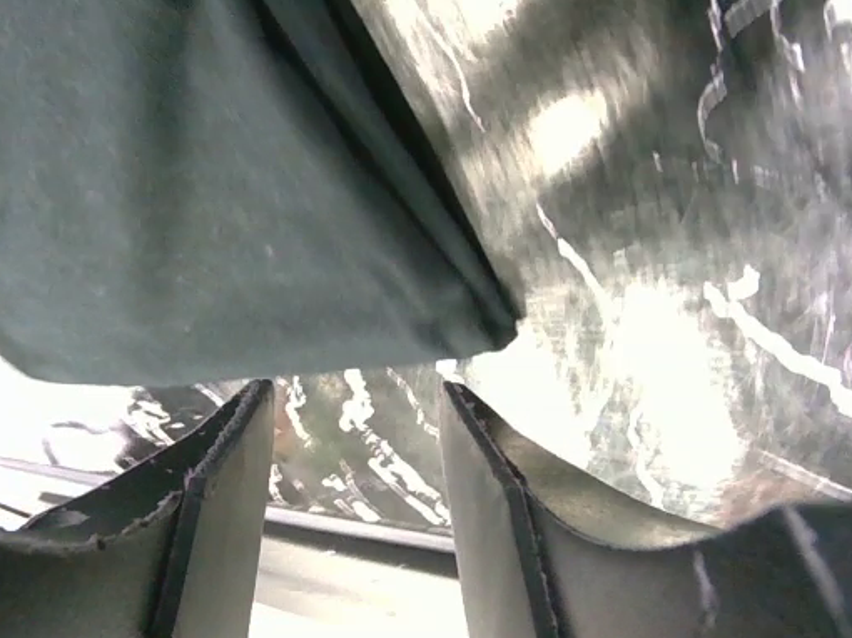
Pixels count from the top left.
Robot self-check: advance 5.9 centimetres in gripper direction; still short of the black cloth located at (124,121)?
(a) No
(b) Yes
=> b
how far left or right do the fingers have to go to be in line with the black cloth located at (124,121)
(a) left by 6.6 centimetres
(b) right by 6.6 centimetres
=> a
